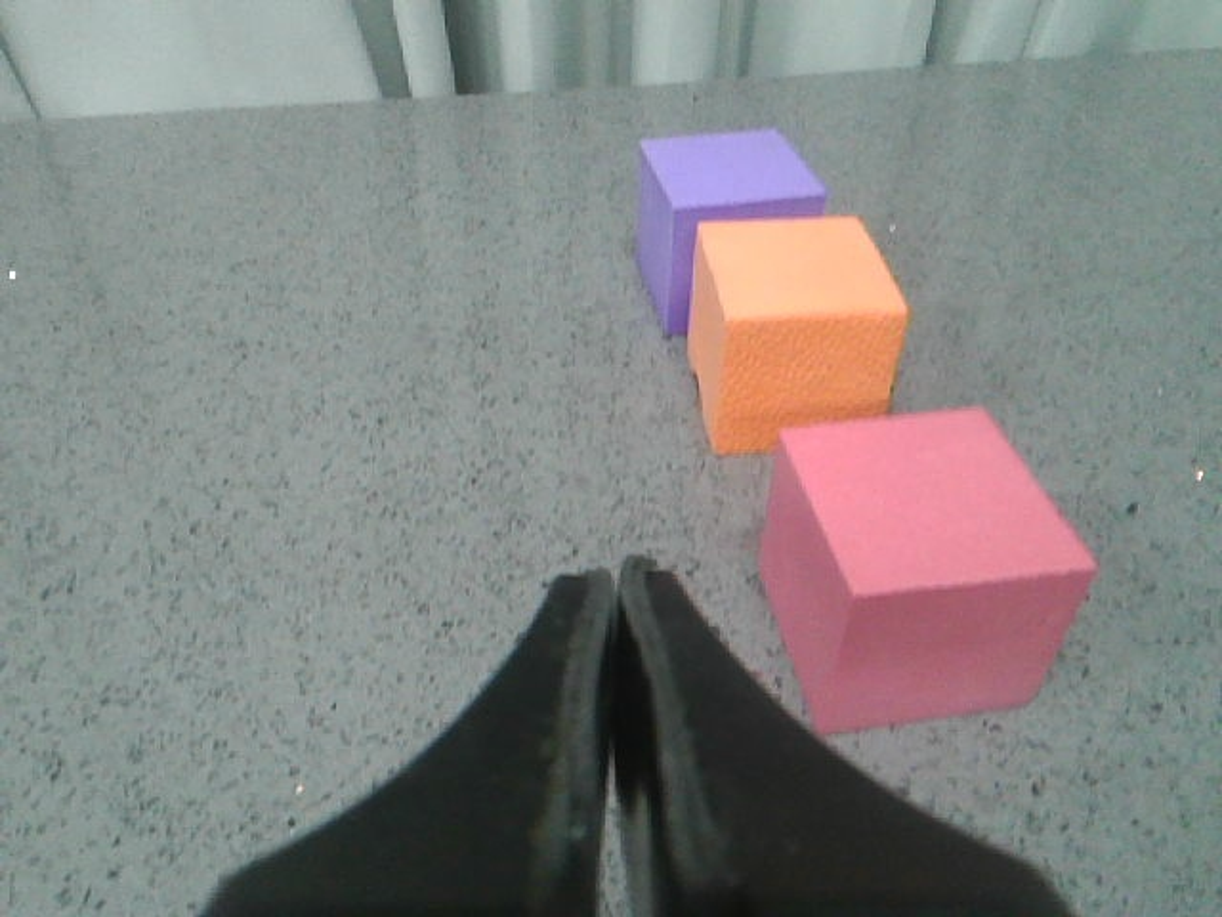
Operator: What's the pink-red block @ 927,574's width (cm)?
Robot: approximately 8.7 centimetres
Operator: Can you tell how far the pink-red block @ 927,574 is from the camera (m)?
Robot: approximately 0.216 metres
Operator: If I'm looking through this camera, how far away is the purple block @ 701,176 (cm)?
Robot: approximately 36.9 centimetres
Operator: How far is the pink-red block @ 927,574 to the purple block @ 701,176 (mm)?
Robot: approximately 205 millimetres
